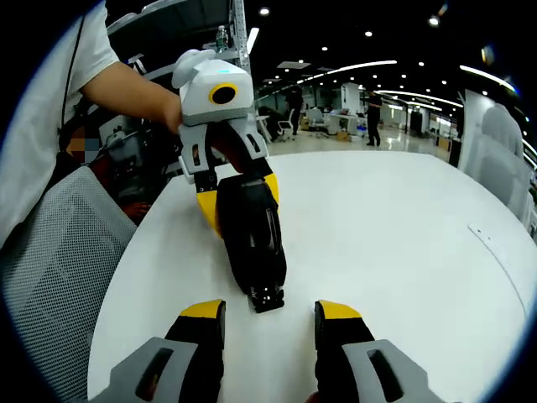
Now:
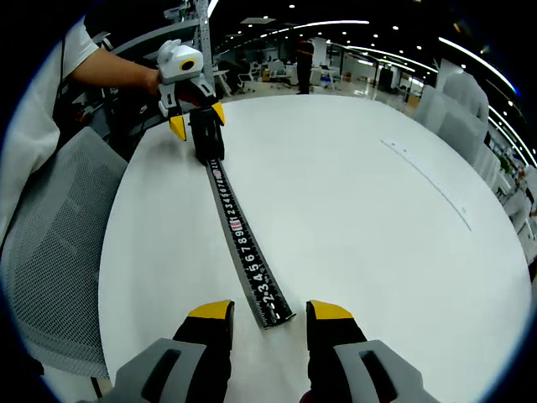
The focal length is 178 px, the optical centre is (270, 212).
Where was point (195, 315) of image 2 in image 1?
on the gripper
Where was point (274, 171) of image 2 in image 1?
hidden
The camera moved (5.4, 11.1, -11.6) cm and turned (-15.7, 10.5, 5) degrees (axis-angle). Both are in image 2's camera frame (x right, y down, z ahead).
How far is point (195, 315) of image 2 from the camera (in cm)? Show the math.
Same point in image 1: it moves with the camera, so can't triangulate
Depth by eye ≈ 8.0 cm
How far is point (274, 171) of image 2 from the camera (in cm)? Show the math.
Same point in image 1: hidden, so can't triangulate
Depth by eye ≈ 24.3 cm
